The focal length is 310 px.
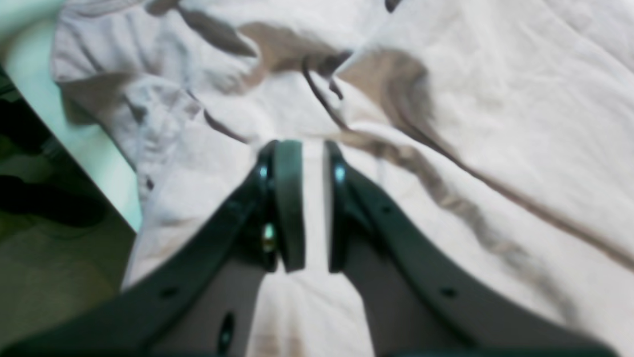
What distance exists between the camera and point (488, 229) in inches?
8.28

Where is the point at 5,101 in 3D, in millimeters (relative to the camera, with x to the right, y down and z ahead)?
(-1072, -263, 1046)

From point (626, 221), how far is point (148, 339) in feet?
0.917

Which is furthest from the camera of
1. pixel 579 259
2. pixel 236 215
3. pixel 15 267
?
pixel 15 267

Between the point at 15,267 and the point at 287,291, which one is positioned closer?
the point at 287,291

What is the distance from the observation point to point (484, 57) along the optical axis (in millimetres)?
227

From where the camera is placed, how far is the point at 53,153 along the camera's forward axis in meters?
1.146

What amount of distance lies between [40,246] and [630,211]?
147.0 cm

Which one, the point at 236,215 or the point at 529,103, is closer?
the point at 236,215

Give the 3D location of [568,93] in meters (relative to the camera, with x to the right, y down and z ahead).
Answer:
(0.176, -0.059, 0.221)

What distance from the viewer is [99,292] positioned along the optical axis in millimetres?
1030

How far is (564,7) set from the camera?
0.754 ft

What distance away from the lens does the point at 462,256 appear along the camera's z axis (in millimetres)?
209

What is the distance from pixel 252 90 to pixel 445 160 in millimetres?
151

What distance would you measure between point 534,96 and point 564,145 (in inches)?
1.53

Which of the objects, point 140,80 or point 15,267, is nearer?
point 140,80

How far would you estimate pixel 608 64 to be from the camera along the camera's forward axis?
223mm

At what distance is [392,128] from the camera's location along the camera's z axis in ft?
0.741

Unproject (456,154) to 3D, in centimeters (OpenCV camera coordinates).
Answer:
(9.6, -1.7, 21.9)

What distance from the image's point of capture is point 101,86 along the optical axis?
0.236m

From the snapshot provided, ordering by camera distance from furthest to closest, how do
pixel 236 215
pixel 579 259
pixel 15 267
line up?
pixel 15 267 → pixel 579 259 → pixel 236 215

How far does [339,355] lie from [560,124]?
0.710ft

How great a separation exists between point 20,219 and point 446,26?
1.455 m
